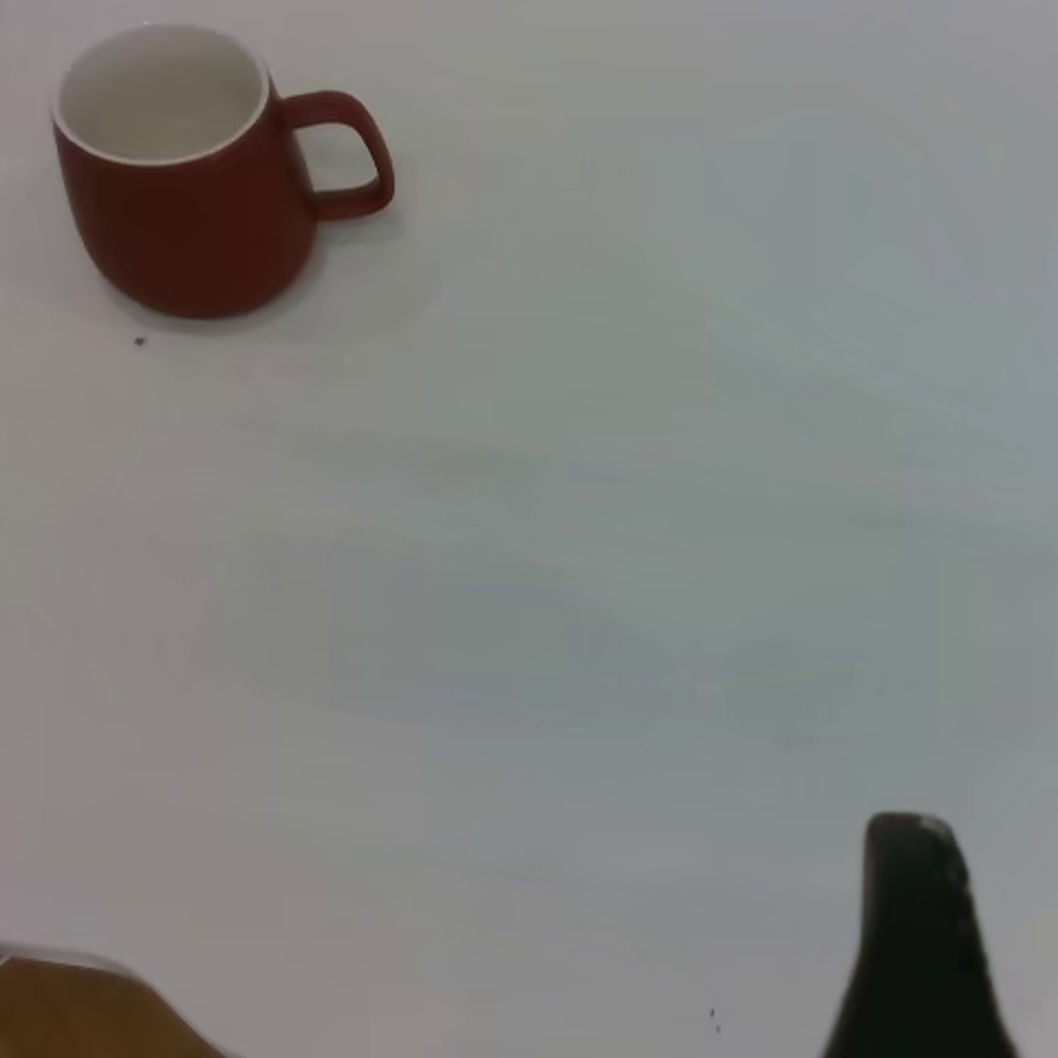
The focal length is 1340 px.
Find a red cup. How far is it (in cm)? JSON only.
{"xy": [188, 210], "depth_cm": 50.8}
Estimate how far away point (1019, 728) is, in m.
0.50
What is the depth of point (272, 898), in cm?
45.2
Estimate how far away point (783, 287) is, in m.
0.60
